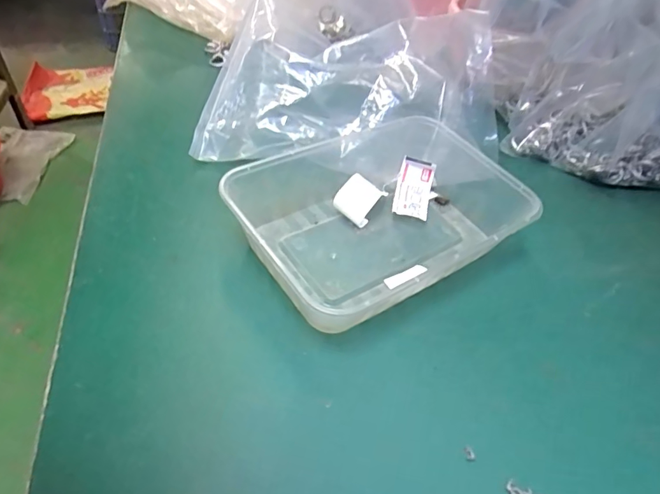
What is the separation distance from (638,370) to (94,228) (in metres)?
0.409

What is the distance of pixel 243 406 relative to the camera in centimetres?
27.1

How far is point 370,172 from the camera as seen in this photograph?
17.31 inches

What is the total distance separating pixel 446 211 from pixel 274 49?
213mm

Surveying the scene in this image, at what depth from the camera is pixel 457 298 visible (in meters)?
0.342

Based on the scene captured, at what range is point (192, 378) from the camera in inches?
11.03

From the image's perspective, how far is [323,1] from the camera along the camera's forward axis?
0.608m

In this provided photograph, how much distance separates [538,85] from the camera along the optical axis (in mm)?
473

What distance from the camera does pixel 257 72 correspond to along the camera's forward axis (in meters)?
0.416

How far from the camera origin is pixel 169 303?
319mm

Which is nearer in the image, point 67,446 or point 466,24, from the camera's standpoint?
point 67,446

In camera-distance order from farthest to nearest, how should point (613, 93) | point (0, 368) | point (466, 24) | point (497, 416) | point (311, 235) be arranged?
point (0, 368)
point (613, 93)
point (466, 24)
point (311, 235)
point (497, 416)

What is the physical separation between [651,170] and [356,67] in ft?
1.005

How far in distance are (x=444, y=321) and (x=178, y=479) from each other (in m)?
0.193

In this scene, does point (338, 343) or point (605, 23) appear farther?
point (605, 23)

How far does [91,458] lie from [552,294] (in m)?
0.324

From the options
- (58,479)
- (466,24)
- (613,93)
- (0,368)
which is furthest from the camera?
(0,368)

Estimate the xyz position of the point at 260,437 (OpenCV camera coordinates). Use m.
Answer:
(-0.039, 0.106, 0.258)

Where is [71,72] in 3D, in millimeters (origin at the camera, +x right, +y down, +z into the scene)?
(-1105, -746, 1977)

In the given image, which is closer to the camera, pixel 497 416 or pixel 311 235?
pixel 497 416

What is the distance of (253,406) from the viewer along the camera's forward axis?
272mm

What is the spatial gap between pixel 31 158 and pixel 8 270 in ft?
1.668

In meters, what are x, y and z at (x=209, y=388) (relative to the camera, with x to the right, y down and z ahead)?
(-0.072, 0.085, 0.277)
